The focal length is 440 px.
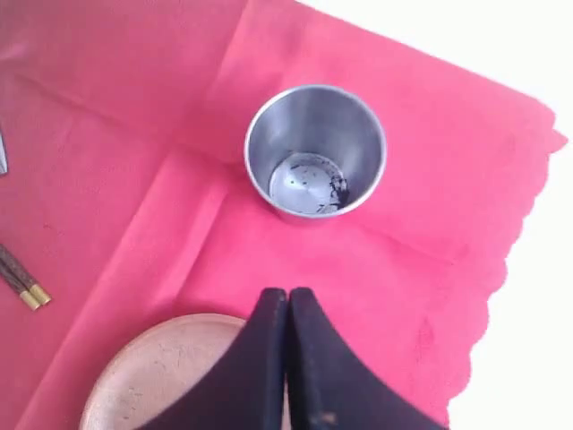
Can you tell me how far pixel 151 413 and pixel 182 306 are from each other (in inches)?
2.63

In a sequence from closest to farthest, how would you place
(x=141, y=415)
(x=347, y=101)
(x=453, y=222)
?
1. (x=347, y=101)
2. (x=141, y=415)
3. (x=453, y=222)

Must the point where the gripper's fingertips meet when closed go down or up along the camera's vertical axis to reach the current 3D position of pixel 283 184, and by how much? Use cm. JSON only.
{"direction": "up", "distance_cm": 4.1}

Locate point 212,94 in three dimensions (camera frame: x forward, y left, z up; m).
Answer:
(0.334, 0.054, 0.078)

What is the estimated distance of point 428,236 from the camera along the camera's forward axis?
0.31 m

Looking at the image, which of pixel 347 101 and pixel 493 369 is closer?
pixel 347 101

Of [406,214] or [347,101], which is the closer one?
[347,101]

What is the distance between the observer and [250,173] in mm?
239

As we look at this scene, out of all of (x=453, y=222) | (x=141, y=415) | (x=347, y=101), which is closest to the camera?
(x=347, y=101)

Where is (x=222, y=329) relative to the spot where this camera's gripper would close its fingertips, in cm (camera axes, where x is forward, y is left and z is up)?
(16.9, 4.0, -5.4)

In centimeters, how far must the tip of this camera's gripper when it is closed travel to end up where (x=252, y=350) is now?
3.7

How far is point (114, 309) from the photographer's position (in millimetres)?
301

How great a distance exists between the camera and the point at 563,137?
1.059 ft

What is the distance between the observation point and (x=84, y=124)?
0.33 m

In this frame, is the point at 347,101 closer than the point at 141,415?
Yes

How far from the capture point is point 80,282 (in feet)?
1.00

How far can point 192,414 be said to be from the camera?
0.06 meters

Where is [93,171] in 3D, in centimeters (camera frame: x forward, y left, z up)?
(32.3, 13.9, 1.9)

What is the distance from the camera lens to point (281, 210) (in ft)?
0.80

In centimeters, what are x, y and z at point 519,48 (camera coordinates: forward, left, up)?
(34.2, -18.0, 11.4)

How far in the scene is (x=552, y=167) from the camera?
1.047 feet

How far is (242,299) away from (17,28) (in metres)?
0.28

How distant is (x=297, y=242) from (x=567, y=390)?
198 millimetres

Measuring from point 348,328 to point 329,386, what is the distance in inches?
9.26

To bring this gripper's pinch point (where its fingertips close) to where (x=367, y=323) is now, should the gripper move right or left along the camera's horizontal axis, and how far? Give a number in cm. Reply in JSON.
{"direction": "right", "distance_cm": 5.6}

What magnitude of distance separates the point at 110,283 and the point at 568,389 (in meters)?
0.31

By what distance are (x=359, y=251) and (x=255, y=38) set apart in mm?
179
